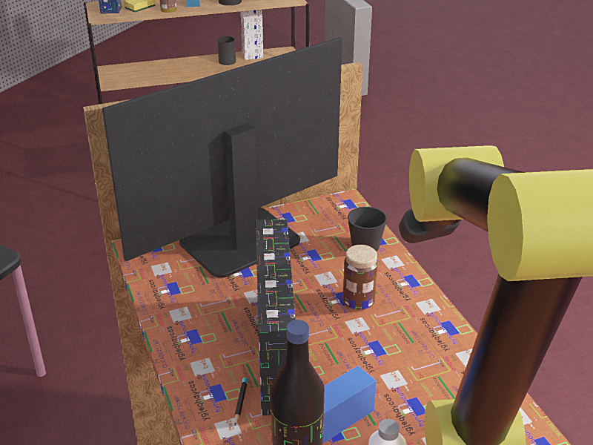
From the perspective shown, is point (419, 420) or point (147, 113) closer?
point (419, 420)

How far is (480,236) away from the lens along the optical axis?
3.232 metres

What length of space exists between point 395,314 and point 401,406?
9.13 inches

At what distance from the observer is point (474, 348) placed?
1029 millimetres

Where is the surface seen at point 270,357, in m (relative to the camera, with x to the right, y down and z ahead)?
(-0.040, 0.212, 1.297)

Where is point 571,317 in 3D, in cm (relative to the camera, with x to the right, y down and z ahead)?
(94.4, 32.5, 284.5)

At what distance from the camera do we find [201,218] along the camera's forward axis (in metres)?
1.666

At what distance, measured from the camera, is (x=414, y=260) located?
1.720 m

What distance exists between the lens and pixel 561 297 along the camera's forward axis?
0.872 meters

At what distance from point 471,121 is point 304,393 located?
10.164ft

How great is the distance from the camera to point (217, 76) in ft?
5.011

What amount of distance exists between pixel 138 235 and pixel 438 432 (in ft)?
2.329

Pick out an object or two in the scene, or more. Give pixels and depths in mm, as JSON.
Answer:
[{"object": "bottle", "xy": [297, 394], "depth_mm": 1133}, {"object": "cup", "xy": [367, 226], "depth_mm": 1766}]

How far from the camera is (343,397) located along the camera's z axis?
131.1cm

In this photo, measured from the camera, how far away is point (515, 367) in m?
0.977

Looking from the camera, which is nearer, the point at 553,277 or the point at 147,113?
the point at 553,277

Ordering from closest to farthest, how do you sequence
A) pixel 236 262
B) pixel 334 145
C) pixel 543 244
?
pixel 543 244, pixel 236 262, pixel 334 145

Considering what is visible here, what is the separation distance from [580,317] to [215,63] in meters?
1.682
